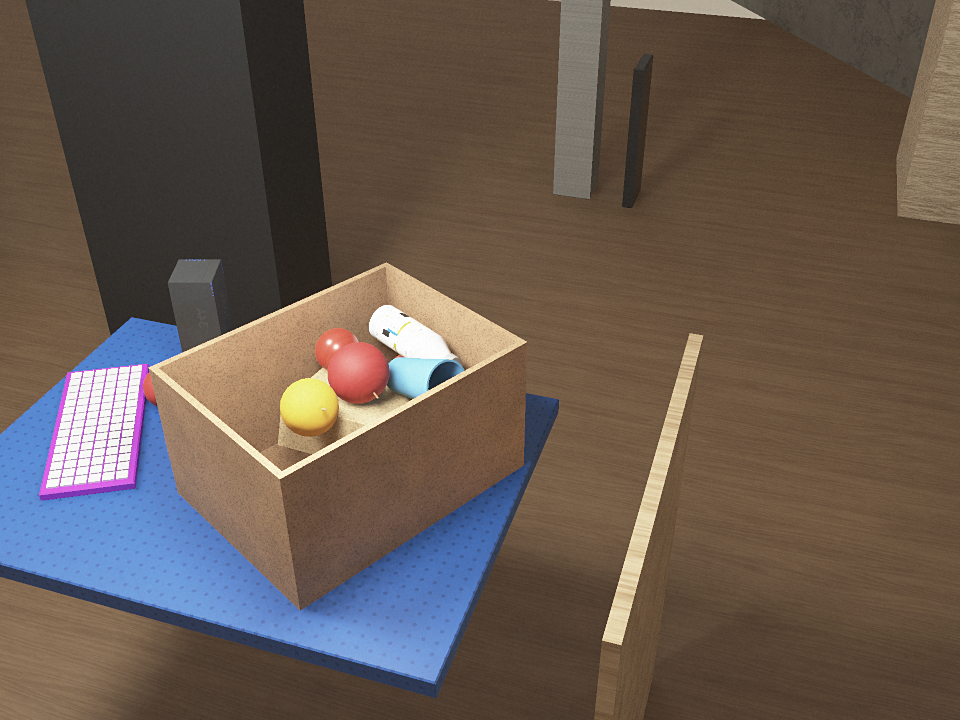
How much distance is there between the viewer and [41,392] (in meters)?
2.691

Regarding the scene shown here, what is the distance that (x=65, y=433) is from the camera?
1.536m

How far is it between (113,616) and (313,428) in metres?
1.042

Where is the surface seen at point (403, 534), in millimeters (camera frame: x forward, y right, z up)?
(1360, -102, -234)

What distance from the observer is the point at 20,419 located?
5.222 feet

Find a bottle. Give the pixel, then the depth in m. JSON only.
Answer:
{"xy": [408, 335], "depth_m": 1.463}

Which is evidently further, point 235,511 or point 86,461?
point 86,461

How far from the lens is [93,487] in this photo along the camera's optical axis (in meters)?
1.443

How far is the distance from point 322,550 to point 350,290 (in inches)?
16.68

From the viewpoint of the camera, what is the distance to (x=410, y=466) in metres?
1.307

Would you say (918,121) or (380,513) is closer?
(380,513)

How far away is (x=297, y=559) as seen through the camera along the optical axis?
1.228m

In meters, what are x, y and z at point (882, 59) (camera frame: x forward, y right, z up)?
(4.544, 1.801, 1.345)

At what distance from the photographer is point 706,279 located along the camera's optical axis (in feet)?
10.366

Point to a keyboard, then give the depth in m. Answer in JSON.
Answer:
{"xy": [97, 433], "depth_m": 1.539}

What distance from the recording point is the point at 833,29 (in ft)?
15.861

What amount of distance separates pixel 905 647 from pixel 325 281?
1.737 metres

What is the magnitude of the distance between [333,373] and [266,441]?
0.236 m

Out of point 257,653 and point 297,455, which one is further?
point 257,653
